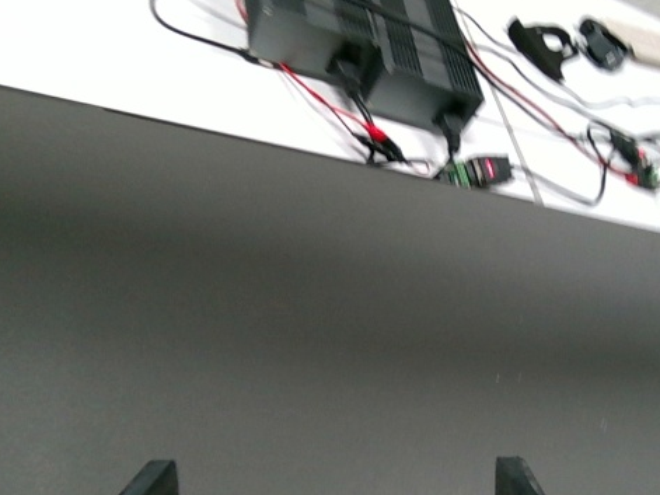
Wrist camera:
**Question:** Determine the distance from the spot at pixel 215,397 to the spot at pixel 449,91. Use cm.
**Answer:** 38

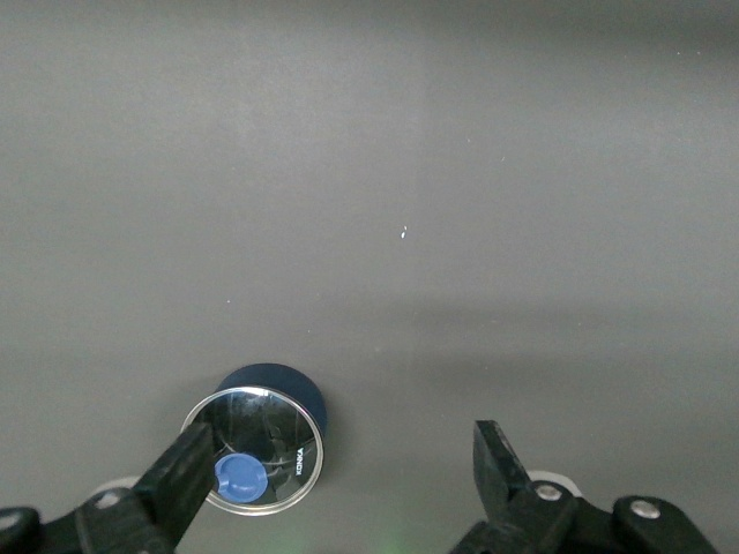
**Question:** Determine the distance from the spot at pixel 487,395 to the spot at pixel 658,156. Use cm.
**Answer:** 37

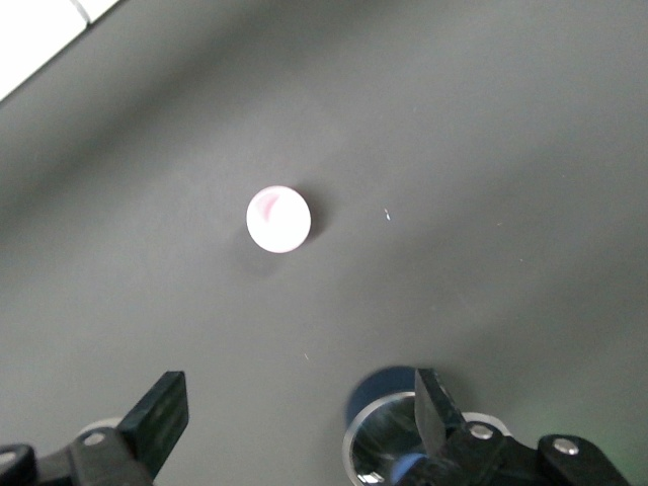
**Question:** Determine the distance from the spot at pixel 83,344 to the spot at pixel 71,346. Use cm.
**Answer:** 2

